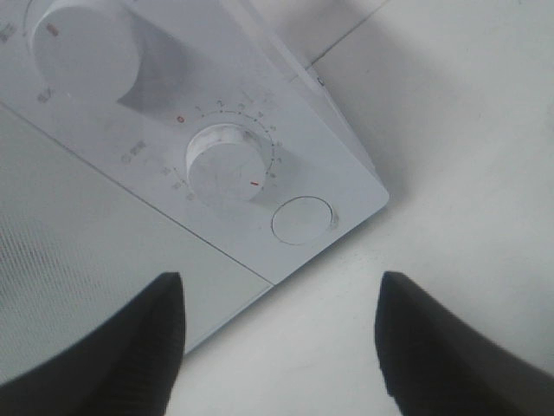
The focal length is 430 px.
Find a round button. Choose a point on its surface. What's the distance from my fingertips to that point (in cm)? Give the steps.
Where the fingertips would meet: at (277, 304), depth ≈ 12.0 cm
Round button: at (301, 219), depth ≈ 24.3 cm
Forward = object depth − fingertip depth = 24.3 − 12.0 = 12.3 cm
Right of the fingertips ≈ 1.4 cm
Down from the fingertips ≈ -1.5 cm
Total distance = √(forward² + right² + down²) = √(12.3² + 1.4² + (-1.5)²) = 12.5 cm
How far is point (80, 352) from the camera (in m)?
0.08
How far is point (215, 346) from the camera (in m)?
0.30
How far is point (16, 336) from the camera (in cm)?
25.9
